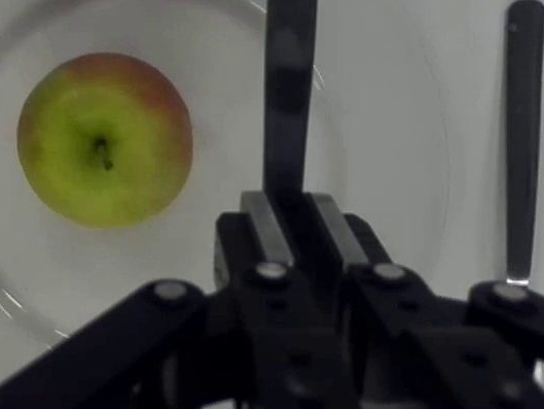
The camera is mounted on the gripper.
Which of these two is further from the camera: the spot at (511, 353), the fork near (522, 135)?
The fork near (522, 135).
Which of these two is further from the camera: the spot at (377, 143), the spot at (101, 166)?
The spot at (377, 143).
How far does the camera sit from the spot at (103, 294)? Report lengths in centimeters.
Approximately 31.9 centimetres.
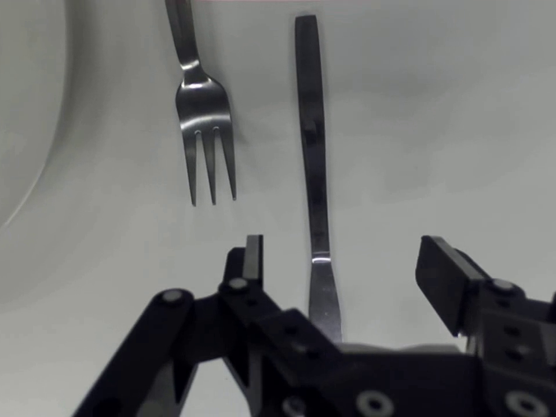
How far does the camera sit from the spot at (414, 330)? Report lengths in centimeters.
Approximately 21.2 centimetres.
